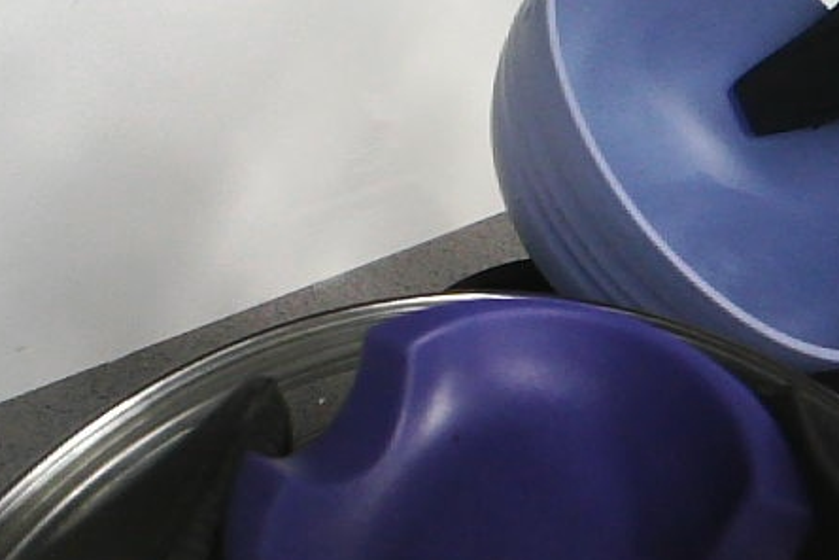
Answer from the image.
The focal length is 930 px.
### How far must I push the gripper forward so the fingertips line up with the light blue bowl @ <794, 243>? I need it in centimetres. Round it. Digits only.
17

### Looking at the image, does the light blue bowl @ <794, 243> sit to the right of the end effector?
Yes.

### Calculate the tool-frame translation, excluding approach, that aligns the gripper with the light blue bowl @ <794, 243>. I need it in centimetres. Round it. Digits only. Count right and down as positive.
(9, 5)

